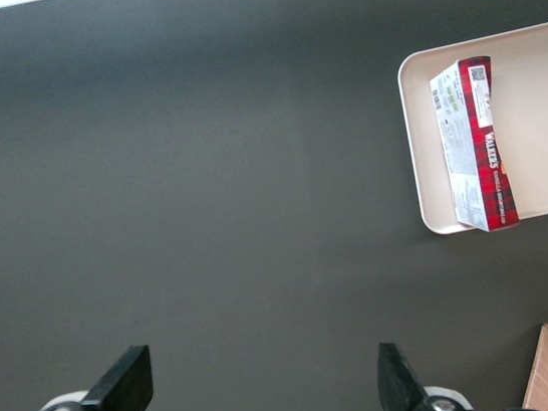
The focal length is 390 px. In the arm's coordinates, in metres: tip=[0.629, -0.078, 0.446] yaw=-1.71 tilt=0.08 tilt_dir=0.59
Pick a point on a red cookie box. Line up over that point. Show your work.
Red cookie box: at (475, 143)
Spot straight below the gripper: (295, 225)
Gap right in the image ≈ 0.222 m
Gap up in the image ≈ 0.110 m
Image right, in the arm's axes = (cos(yaw), sin(yaw)) = (cos(-1.71), sin(-1.71)) = (-0.139, -0.990)
Image up, in the arm's axes = (-sin(yaw), cos(yaw)) = (0.990, -0.139)
Move = gap right × image right + gap up × image up = 0.222 × (-0.139, -0.990) + 0.110 × (0.990, -0.139) = (0.078, -0.235) m
New position = tip + move = (0.629, -0.078) + (0.078, -0.235) = (0.707, -0.313) m
Distance to move = √(0.078² + (-0.235)²) = 0.248 m
Lined up already (within 0.02 m)? 0.248 ≥ 0.02, so no
